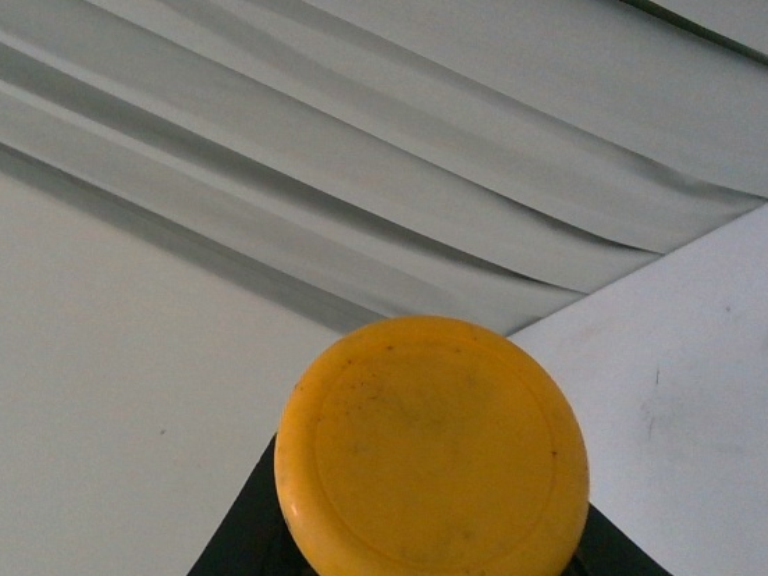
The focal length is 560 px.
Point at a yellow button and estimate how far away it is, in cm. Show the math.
Pixel: (432, 469)
Edges: (276, 473), (586, 473)
Size in the image = 586 − 276 = 310 px
True size ≈ 3.7 cm
Depth = focal length × true size ÷ size in the image = 560 × 3.7 ÷ 310 = 6.7 cm
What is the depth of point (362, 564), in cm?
6.1
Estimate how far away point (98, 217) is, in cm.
86.5
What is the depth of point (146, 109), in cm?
58.6
